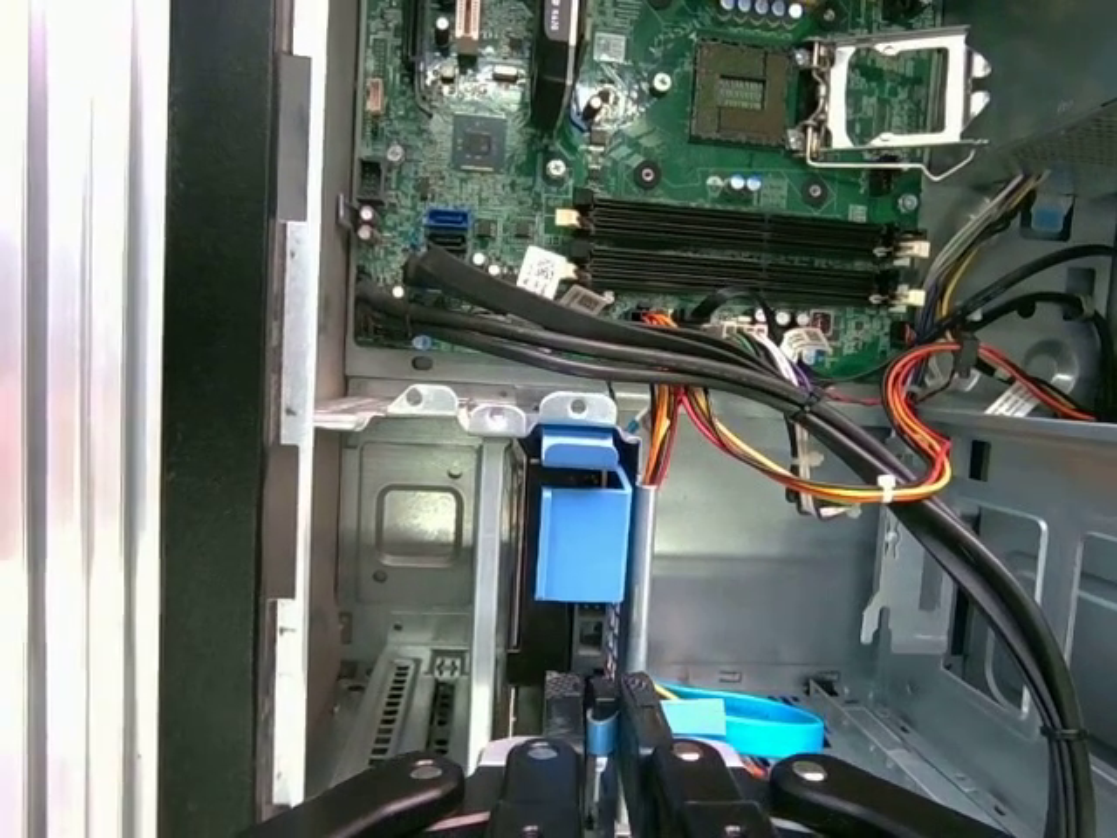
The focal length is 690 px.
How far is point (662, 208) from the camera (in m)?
0.29
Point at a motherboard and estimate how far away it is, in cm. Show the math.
Pixel: (599, 147)
Endpoints: (356, 165), (918, 189)
Span in pixels = √((918 - 356)² + (189 - 165)²) = 563 px
Actual span ≈ 24.3 cm
Distance from the camera = focal length · actual span / span in pixels = 690 · 24.3 / 563 = 29.8 cm
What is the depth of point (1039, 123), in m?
0.25
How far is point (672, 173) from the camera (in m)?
0.29
